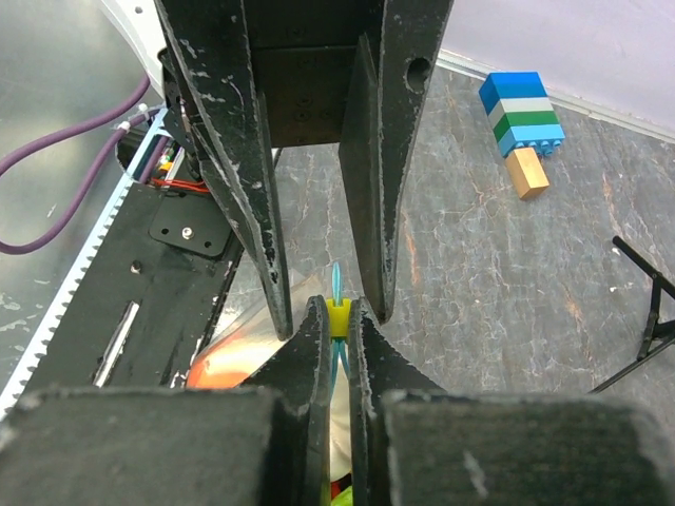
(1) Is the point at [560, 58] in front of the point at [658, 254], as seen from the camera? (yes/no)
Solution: no
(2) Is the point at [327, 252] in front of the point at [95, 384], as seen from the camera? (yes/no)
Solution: no
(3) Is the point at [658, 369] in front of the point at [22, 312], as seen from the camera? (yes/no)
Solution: no
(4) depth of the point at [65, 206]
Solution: ~41.3 centimeters
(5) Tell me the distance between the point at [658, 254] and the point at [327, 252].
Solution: ~37.4 centimeters
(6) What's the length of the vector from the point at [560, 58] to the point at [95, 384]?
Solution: ~65.1 centimeters
